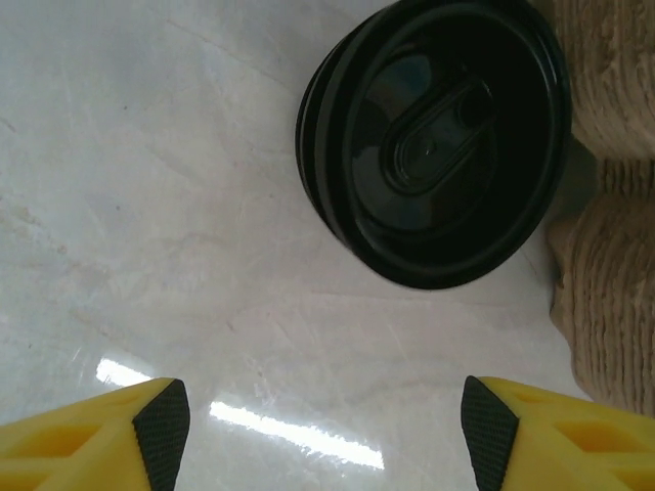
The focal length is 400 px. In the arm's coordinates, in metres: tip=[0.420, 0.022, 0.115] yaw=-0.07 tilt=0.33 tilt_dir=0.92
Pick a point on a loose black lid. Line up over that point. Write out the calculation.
Loose black lid: at (435, 138)
Going straight down, the gripper lands at: (285, 289)
Offset right in the picture ~ 0.049 m
Offset up in the picture ~ 0.063 m
Picture right, in the arm's axes = (cos(yaw), sin(yaw)) = (cos(-0.07), sin(-0.07)) = (0.998, -0.070)
Picture up, in the arm's axes = (-sin(yaw), cos(yaw)) = (0.070, 0.998)
Move = offset right * picture right + offset up * picture up = 0.049 * (0.998, -0.070) + 0.063 * (0.070, 0.998) = (0.053, 0.059) m
Goal = tip + move = (0.420, 0.022) + (0.053, 0.059) = (0.473, 0.081) m
Length of the move = sqrt(0.053**2 + 0.059**2) = 0.079 m
Lined up before the move (within 0.02 m)? 0.079 >= 0.02, so no
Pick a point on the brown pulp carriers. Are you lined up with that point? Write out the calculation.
Brown pulp carriers: at (614, 205)
Going straight down, the gripper lands at: (285, 289)
Offset right in the picture ~ 0.115 m
Offset up in the picture ~ 0.039 m
Picture right, in the arm's axes = (cos(yaw), sin(yaw)) = (cos(-0.07), sin(-0.07)) = (0.998, -0.070)
Picture up, in the arm's axes = (-sin(yaw), cos(yaw)) = (0.070, 0.998)
Move = offset right * picture right + offset up * picture up = 0.115 * (0.998, -0.070) + 0.039 * (0.070, 0.998) = (0.118, 0.031) m
Goal = tip + move = (0.420, 0.022) + (0.118, 0.031) = (0.538, 0.053) m
Length of the move = sqrt(0.118**2 + 0.031**2) = 0.122 m
Lined up (within 0.02 m)? 0.122 >= 0.02, so no
